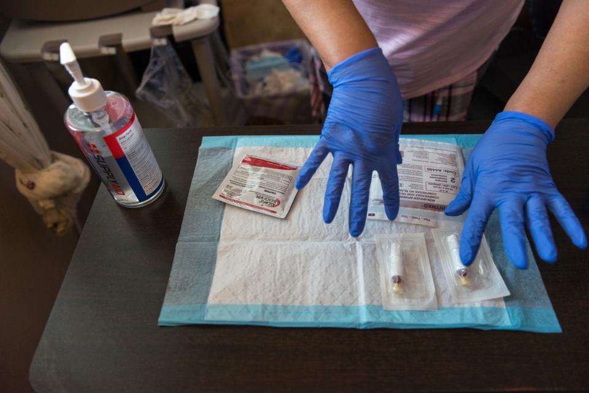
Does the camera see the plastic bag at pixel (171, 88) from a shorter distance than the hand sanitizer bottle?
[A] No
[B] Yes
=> A
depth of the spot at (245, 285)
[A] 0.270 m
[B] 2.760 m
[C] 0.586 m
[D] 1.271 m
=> C
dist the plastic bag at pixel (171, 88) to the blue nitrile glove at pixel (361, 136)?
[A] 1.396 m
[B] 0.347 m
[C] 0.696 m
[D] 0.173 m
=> C
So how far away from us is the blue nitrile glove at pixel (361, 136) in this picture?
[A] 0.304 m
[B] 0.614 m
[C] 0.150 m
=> B
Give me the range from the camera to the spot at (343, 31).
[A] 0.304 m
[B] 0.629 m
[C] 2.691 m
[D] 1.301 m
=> B
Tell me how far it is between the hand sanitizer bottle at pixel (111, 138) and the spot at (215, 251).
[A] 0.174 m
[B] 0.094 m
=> A
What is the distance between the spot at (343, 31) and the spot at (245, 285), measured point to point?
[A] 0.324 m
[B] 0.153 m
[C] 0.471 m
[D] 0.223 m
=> A
